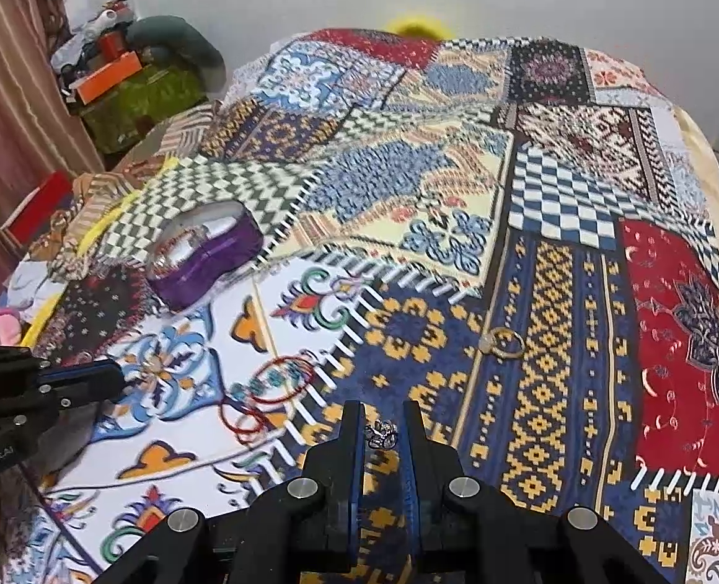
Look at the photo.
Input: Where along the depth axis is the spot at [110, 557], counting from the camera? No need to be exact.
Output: ~99 mm
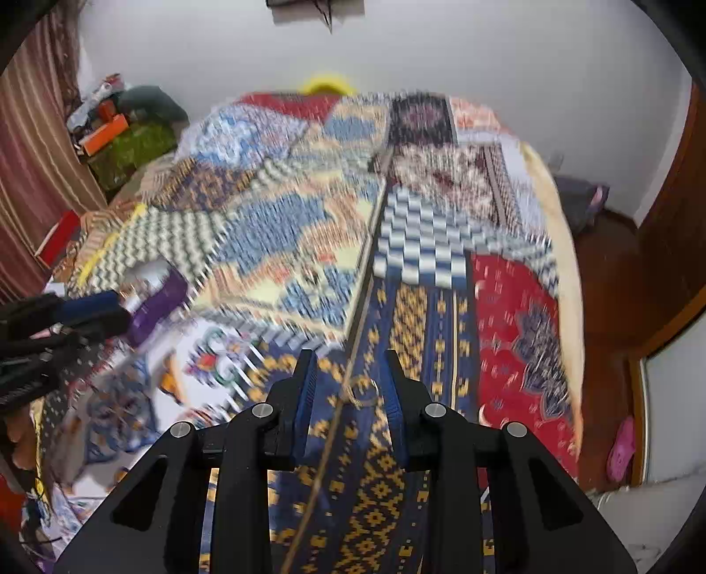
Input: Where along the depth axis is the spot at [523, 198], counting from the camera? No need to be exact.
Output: ~341 mm
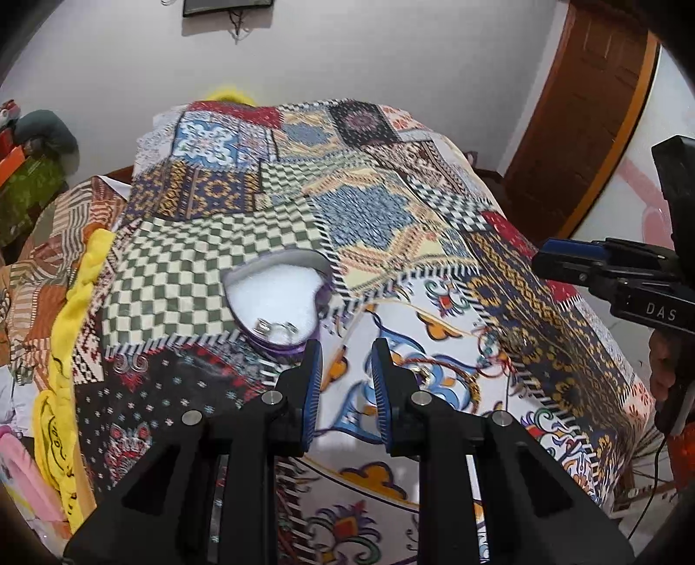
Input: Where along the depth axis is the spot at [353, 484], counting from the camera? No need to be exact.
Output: ~123 mm
